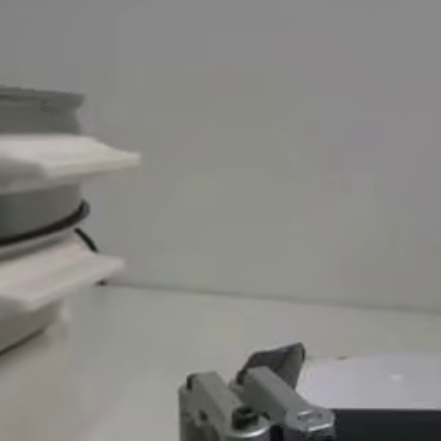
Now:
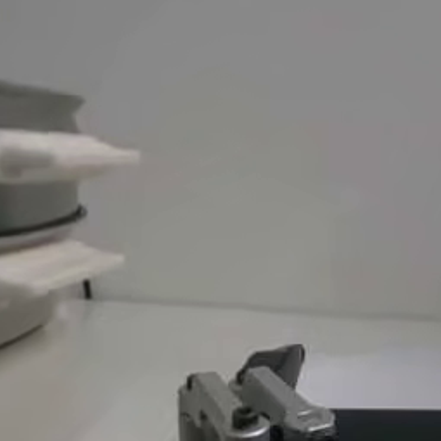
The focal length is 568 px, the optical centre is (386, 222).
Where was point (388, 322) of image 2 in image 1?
[400, 317]
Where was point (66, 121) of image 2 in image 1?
[68, 120]
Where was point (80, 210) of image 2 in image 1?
[82, 209]
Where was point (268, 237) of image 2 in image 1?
[281, 228]
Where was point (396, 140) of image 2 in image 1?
[413, 132]
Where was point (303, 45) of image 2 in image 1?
[319, 32]
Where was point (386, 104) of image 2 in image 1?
[403, 94]
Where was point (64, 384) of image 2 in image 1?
[67, 386]
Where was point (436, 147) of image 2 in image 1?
out of view
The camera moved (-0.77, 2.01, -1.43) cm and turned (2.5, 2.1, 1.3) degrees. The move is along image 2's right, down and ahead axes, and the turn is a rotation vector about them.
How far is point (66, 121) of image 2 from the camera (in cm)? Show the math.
In image 1: (68, 120)
Lens distortion: small
With the camera's turn undone = (68, 120) rotated by (-2.5, -2.1, -1.3) degrees = (40, 151)
Parallax in y = 151 - 121 = 30 px
Pixels from centre = 151 - 222 = -71 px
Depth = (focal length · move down - pixels from centre · move ahead) / parallax = (568 · 2.01 - (-71) · (-1.43)) / 30 = (1141.68 - 101.53) / 30 = 1040.15 / 30 = 34.7 cm
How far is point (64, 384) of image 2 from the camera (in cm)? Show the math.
In image 1: (67, 386)
Lens distortion: small
With the camera's turn undone = (67, 386) rotated by (-2.5, -2.1, -1.3) degrees = (38, 425)
Parallax in y = 425 - 384 = 41 px
Pixels from centre = 425 - 222 = 203 px
Depth = (focal length · move down - pixels from centre · move ahead) / parallax = (568 · 2.01 - 203 · (-1.43)) / 41 = (1141.68 - (-290.29)) / 41 = 1431.97 / 41 = 34.9 cm
